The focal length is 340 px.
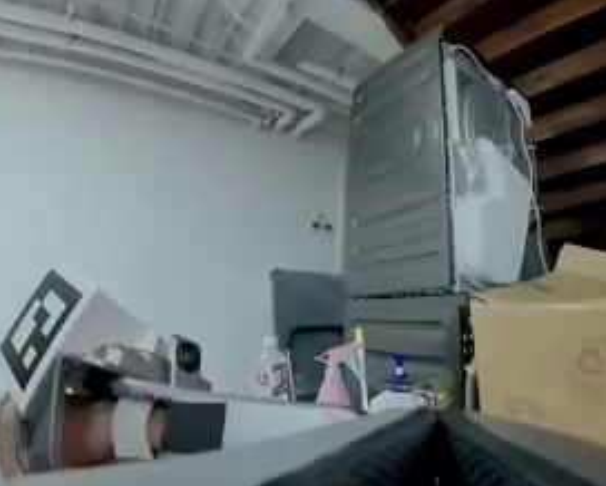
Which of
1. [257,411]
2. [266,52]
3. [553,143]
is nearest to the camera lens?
[257,411]

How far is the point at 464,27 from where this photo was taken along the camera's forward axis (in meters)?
1.443

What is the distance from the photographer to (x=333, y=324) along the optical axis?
256.2cm

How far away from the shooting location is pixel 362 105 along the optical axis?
1233 mm

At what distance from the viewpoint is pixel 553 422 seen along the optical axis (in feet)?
0.922

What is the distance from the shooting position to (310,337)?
8.052 ft

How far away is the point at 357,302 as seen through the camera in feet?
3.653

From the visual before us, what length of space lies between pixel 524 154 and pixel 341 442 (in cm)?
124.6

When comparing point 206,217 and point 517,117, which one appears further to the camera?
point 206,217

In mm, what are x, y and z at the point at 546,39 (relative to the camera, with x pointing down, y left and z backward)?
(-1034, -1089, -1184)

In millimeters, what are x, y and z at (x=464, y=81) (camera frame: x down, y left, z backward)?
(-523, -473, -914)

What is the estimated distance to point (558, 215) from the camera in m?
1.951

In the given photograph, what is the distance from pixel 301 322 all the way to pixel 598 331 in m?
2.282

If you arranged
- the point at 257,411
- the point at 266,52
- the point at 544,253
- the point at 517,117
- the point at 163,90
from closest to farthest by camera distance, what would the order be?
the point at 257,411, the point at 544,253, the point at 517,117, the point at 266,52, the point at 163,90

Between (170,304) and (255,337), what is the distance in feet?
1.984

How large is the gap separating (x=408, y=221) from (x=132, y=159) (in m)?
2.059

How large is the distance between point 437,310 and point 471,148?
1.597ft

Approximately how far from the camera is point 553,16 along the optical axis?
1.100 m

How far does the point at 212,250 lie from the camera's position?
8.038ft

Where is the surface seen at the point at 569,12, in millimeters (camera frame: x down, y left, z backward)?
(-1111, -1109, -1028)

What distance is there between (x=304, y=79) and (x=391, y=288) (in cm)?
178.3

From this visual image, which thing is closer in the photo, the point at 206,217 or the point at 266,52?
the point at 266,52

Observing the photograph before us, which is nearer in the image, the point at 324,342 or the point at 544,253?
the point at 544,253
